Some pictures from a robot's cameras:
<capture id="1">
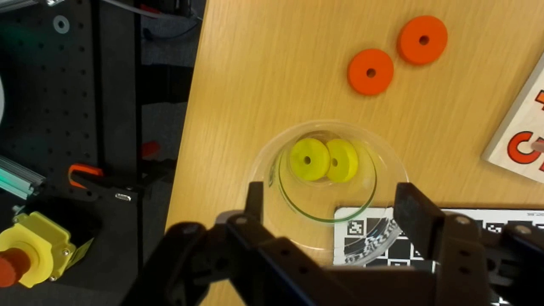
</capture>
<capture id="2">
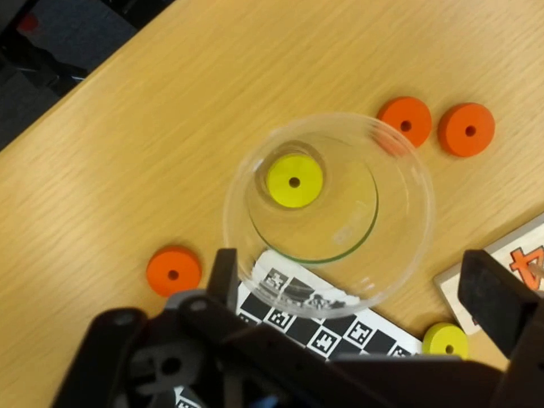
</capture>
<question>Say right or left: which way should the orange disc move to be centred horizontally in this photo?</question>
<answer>left</answer>
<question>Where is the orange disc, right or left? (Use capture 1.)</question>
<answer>right</answer>
